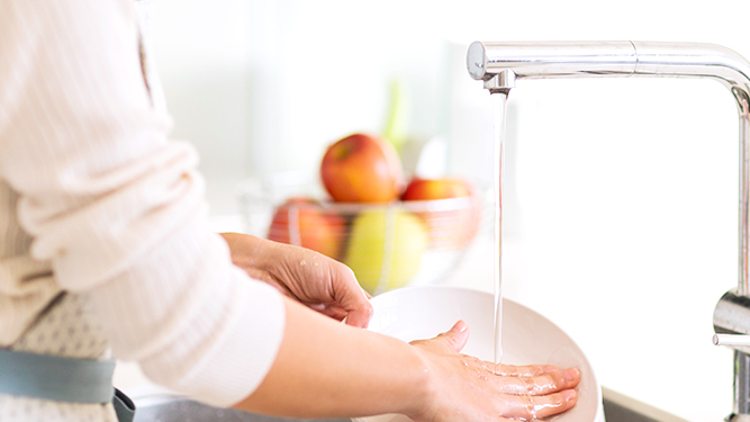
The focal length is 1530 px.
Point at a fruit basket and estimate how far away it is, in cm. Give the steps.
Location: (371, 231)
Edge pixels: (245, 213), (468, 247)
Size in pixels = √((468 - 245)² + (247 - 213)²) = 226 px
Real size ≈ 23.3 cm
Distance from the camera = focal length × real size / size in pixels = 1530 × 23.3 / 226 = 157.7 cm
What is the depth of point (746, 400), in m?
1.24
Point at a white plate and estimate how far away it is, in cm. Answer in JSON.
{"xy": [516, 350], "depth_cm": 121.6}
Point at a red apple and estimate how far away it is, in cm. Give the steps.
Location: (362, 170)
Edge pixels: (321, 164), (401, 176)
Size in pixels = √((401 - 321)² + (176 - 164)²) = 81 px
Real size ≈ 8.7 cm
Distance from the camera = focal length × real size / size in pixels = 1530 × 8.7 / 81 = 164.3 cm
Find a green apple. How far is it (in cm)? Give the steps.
Location: (378, 244)
Edge pixels: (363, 288), (407, 213)
Size in pixels = √((407 - 363)² + (288 - 213)²) = 87 px
Real size ≈ 8.9 cm
Distance from the camera = focal length × real size / size in pixels = 1530 × 8.9 / 87 = 156.5 cm
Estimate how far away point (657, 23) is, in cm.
195.1
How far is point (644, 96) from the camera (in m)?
1.95
